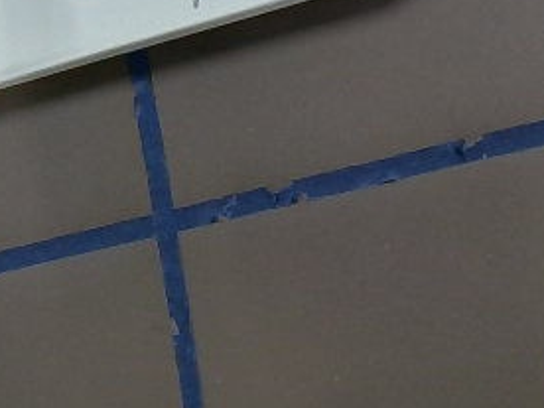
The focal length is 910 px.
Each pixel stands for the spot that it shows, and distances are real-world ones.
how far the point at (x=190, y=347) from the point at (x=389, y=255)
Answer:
About 0.093m
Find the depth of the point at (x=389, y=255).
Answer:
About 0.360m
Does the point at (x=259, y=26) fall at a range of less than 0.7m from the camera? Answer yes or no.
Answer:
Yes
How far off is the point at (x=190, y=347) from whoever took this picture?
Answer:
About 0.383m
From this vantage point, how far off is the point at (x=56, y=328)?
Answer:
About 0.406m
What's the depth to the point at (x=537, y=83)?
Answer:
About 0.348m
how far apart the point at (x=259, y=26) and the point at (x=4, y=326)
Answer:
About 0.173m
